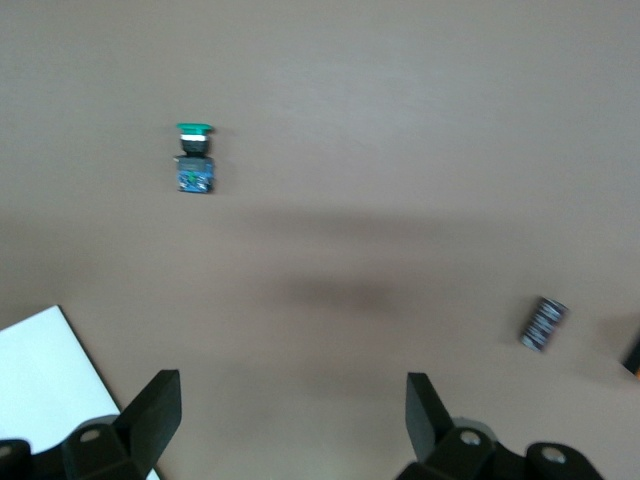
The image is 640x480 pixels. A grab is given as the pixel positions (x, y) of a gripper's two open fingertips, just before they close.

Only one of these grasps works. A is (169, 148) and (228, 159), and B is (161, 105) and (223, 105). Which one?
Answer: A

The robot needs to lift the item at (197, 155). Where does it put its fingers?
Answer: [[196, 195], [198, 118]]

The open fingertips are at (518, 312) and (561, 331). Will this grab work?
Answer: Yes

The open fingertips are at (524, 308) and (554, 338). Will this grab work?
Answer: Yes

